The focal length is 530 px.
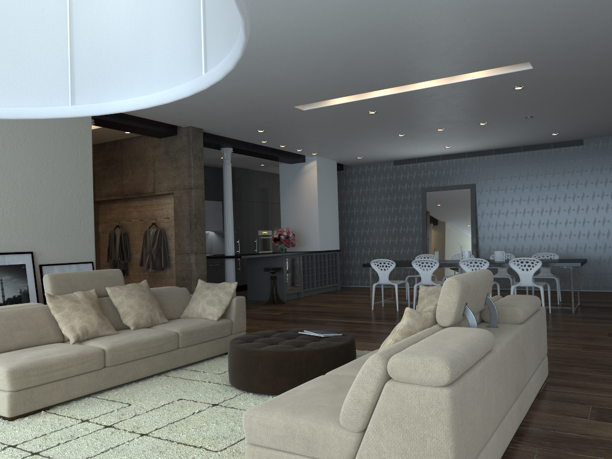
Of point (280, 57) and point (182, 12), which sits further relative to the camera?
point (280, 57)

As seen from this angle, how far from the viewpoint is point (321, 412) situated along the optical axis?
2.37 metres

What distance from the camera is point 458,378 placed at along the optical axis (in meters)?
2.12

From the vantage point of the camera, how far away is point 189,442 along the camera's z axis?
10.00ft

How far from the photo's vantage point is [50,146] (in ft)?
20.4

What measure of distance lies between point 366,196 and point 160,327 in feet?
28.1

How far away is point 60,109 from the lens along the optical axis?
0.81 meters

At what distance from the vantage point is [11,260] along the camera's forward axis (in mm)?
5730

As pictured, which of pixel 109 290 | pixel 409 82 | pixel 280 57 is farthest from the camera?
pixel 409 82

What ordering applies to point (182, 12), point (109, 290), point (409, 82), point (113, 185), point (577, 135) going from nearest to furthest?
point (182, 12)
point (109, 290)
point (409, 82)
point (113, 185)
point (577, 135)

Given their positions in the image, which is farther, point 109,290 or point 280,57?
point 280,57

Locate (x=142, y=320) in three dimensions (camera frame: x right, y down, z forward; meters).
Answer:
(-1.53, 0.85, 4.95)

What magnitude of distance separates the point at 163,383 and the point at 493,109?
6.02m

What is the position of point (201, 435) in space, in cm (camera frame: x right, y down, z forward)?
(-62, 123, 315)

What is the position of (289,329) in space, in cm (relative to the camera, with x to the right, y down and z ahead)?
(-15, 92, 485)

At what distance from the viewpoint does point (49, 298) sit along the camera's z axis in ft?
14.4

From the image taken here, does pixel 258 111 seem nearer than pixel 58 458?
No

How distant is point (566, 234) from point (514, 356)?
8.65 m

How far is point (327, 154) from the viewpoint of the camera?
1135 cm

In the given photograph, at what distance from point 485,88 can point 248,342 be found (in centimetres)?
447

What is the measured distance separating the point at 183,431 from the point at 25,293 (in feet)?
11.4

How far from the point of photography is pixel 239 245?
12747 mm

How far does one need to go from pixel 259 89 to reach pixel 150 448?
4.48 m
